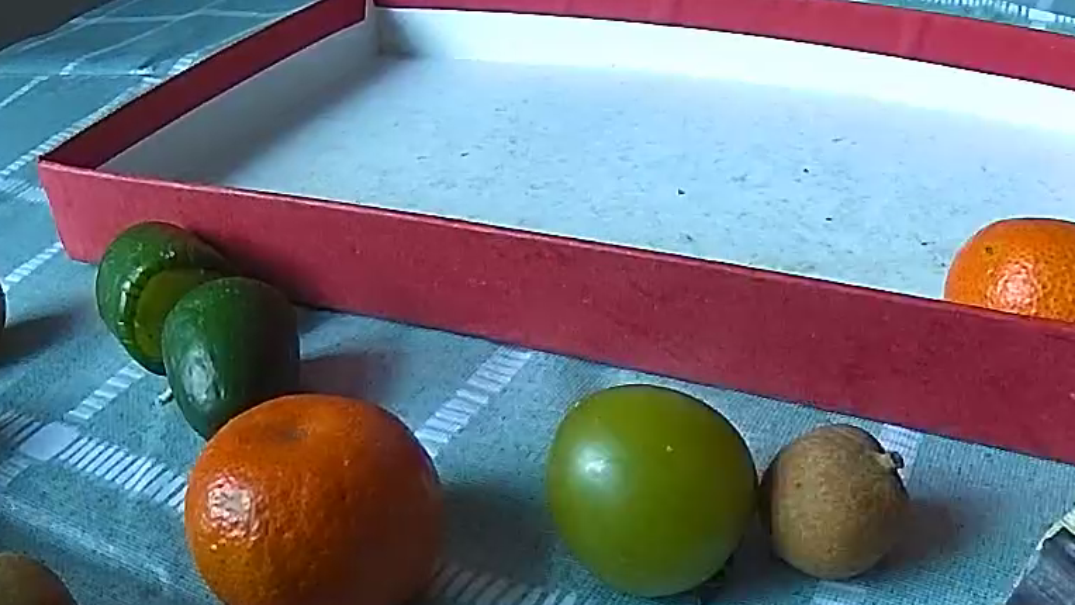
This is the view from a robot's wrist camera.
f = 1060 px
How wide is the brown fruit at 832,490 where the fingers would close on it?
=> 0.9 inches
the green tomato at 652,483 how wide
=> 1.4 inches
How far would I have to move to get from the green tomato at 652,483 to the red box at 566,116 in a straight line?
=> 8.5 inches
Which one is more in the foreground, the brown fruit at 832,490 or the red box?
=> the brown fruit
How far does the orange at 315,508 lie from the point of view of this shot?
=> 6.2 inches
